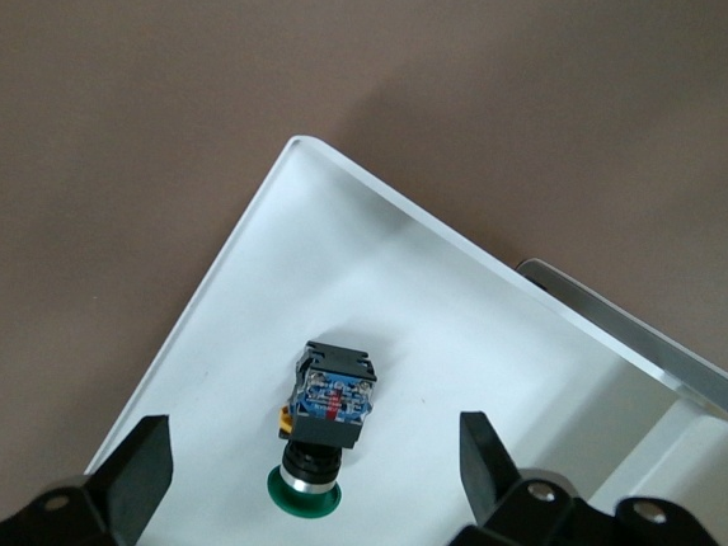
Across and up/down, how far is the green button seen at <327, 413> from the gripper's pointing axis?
Move 0.002m to the right and 0.028m down.
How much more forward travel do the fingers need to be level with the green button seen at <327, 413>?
Looks like 0.064m.
